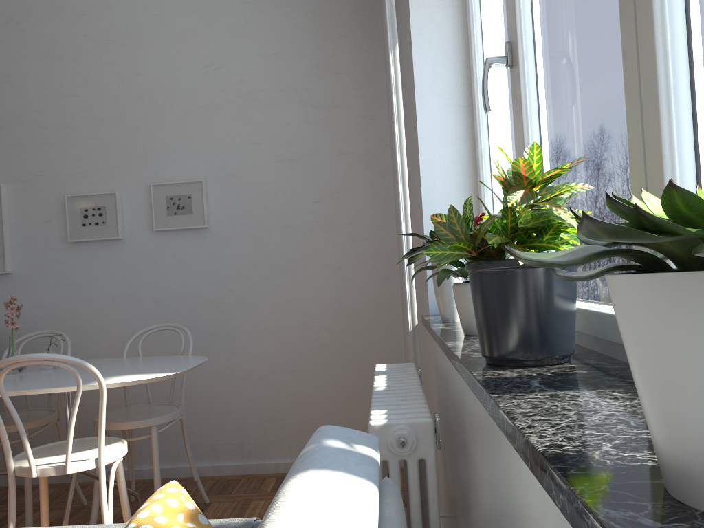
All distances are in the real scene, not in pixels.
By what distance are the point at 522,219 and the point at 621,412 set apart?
1.60ft

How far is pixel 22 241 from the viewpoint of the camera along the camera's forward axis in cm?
361

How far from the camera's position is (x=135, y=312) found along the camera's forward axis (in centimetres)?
357

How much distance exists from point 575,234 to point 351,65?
2617 mm

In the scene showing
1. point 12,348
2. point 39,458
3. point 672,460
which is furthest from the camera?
point 12,348

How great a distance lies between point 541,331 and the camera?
1008 mm

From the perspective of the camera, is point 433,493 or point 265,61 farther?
point 265,61

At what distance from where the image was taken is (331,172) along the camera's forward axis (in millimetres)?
3508

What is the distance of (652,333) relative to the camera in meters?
0.41

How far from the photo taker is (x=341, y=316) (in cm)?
351

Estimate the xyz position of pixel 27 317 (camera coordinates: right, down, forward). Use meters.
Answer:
(-1.92, 0.26, 3.61)

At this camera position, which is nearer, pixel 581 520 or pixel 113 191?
pixel 581 520

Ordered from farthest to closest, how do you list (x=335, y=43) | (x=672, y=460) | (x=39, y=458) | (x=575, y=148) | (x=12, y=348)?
1. (x=335, y=43)
2. (x=12, y=348)
3. (x=39, y=458)
4. (x=575, y=148)
5. (x=672, y=460)

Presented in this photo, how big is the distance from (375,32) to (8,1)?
219 cm

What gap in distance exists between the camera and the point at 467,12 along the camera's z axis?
234 cm

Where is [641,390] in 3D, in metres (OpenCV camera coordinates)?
(0.21, 0.08, 0.43)

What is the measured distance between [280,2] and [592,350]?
3049 millimetres

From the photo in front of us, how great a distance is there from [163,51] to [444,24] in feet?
6.26

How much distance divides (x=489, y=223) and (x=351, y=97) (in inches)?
105

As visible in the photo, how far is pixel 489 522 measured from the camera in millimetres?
1128

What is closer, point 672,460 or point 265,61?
point 672,460

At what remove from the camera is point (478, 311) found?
1075 millimetres

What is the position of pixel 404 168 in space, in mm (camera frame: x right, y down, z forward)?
(198, -398, 2293)
